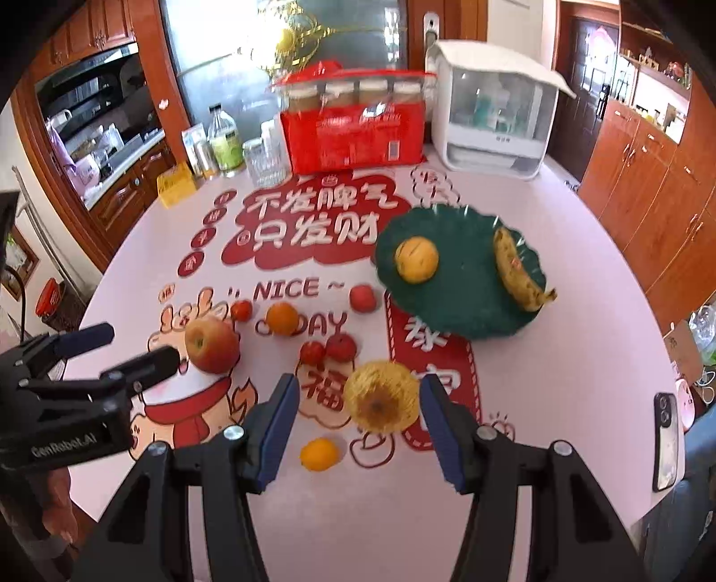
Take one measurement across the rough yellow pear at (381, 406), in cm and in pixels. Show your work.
True span ≈ 6.6 cm
Endpoints: (381, 359), (381, 434)
Span in pixels = 434 - 359 = 75 px
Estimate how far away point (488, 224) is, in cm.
37.8
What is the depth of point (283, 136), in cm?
45.9
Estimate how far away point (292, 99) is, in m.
0.38
